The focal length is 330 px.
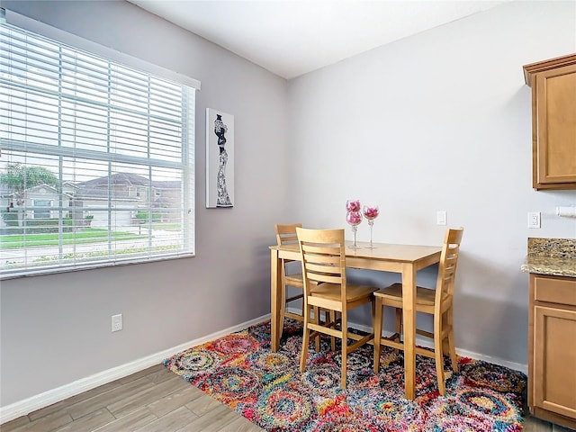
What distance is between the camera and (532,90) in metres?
2.01

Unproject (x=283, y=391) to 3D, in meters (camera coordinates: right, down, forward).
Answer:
(-0.03, 1.12, 2.09)

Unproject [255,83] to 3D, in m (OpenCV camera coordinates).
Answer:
(-0.34, -1.37, 3.37)

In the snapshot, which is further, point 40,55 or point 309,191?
point 309,191

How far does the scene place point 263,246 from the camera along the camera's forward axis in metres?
3.46

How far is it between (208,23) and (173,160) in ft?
3.74

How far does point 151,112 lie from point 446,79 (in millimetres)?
2375

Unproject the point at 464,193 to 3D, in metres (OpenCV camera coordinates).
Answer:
(1.39, -0.18, 2.55)

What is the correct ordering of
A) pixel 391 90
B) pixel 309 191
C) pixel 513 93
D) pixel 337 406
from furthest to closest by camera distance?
pixel 309 191 → pixel 391 90 → pixel 513 93 → pixel 337 406

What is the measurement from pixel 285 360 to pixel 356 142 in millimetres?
2066

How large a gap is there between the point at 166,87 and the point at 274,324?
213 cm

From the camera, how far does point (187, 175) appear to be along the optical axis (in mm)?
2805

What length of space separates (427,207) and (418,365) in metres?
1.24

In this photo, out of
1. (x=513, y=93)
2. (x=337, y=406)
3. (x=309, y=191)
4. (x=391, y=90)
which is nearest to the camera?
(x=337, y=406)

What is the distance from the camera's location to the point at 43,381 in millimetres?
1973

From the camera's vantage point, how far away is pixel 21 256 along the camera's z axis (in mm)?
1914

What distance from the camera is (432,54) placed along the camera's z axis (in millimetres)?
2709

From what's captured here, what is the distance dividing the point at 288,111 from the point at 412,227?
6.31 feet

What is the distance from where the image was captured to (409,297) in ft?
6.68

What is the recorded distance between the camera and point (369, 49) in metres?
3.06

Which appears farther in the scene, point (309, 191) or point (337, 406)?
point (309, 191)

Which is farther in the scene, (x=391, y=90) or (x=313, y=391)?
(x=391, y=90)

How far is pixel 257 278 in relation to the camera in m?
3.39
